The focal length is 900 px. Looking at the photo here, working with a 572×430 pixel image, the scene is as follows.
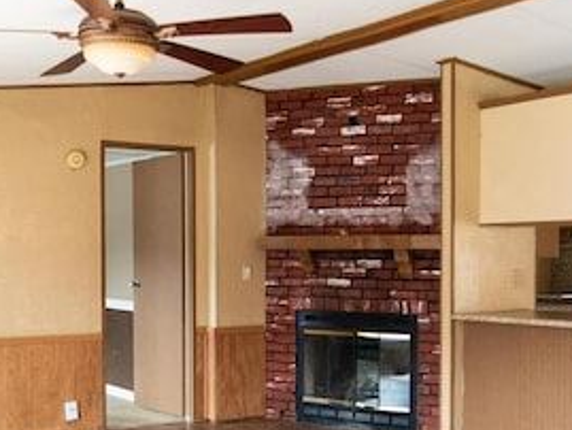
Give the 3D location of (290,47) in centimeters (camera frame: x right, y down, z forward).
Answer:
(2, -98, 545)

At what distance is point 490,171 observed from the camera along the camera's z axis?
5.53 meters

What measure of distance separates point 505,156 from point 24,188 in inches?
119

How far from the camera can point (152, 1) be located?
4006 millimetres

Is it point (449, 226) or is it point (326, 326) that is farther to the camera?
point (326, 326)

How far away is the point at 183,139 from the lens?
651 centimetres

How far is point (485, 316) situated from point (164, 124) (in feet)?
8.63

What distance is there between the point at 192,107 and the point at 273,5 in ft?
7.68

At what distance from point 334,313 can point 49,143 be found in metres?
2.27

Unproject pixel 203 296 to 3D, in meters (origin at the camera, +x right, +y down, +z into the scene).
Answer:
(-0.60, 0.60, 6.51)

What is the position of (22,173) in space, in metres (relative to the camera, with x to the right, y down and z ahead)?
(-1.70, -0.26, 5.82)

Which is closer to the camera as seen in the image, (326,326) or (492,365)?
(492,365)

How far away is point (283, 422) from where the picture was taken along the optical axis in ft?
21.0

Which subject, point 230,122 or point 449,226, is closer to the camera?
point 449,226

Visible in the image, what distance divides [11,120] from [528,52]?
319 cm

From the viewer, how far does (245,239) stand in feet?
21.7

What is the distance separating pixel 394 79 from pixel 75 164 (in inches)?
86.3

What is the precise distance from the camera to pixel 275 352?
21.7 ft

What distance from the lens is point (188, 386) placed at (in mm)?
6504

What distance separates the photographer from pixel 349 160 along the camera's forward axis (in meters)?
6.33

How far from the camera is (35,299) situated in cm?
583
